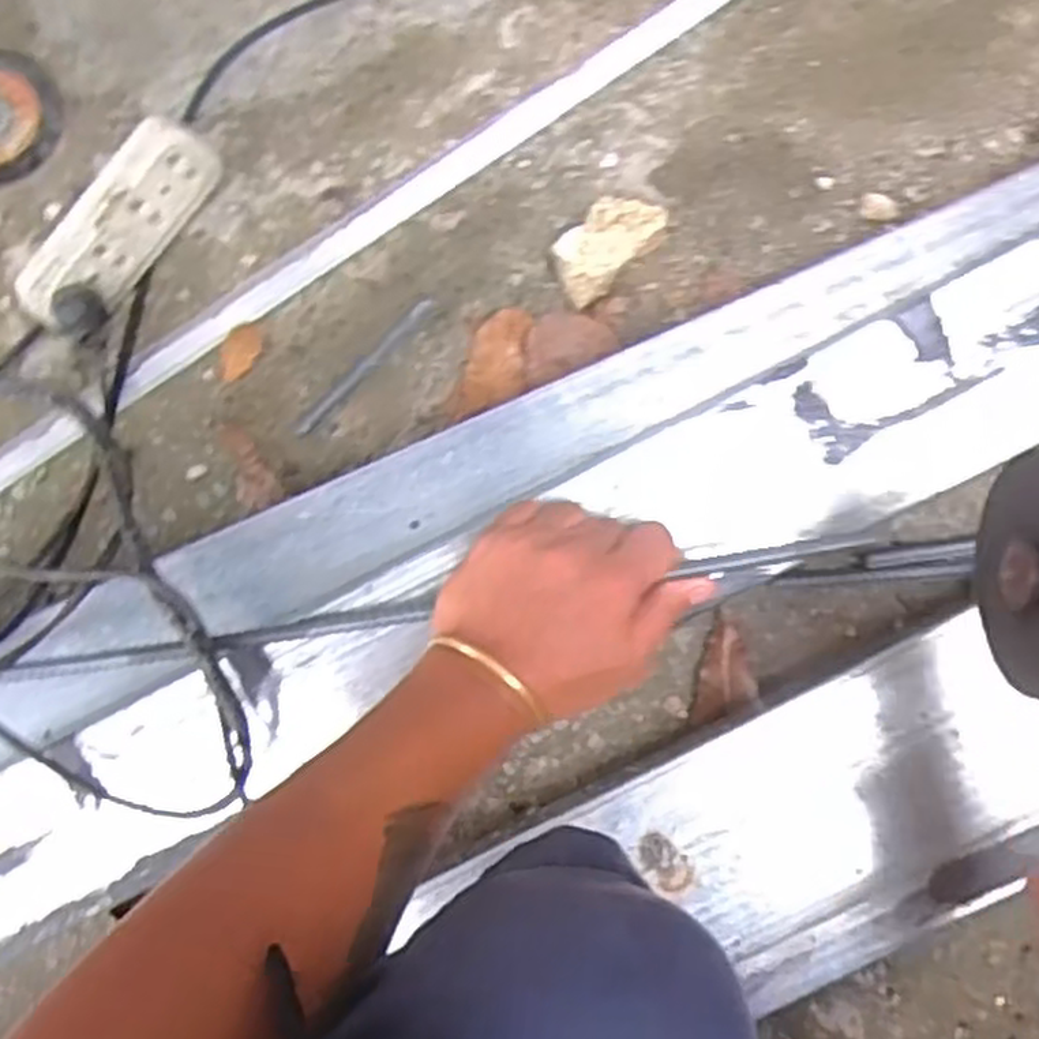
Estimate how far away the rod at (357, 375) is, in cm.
65.3
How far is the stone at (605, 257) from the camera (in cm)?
64.1
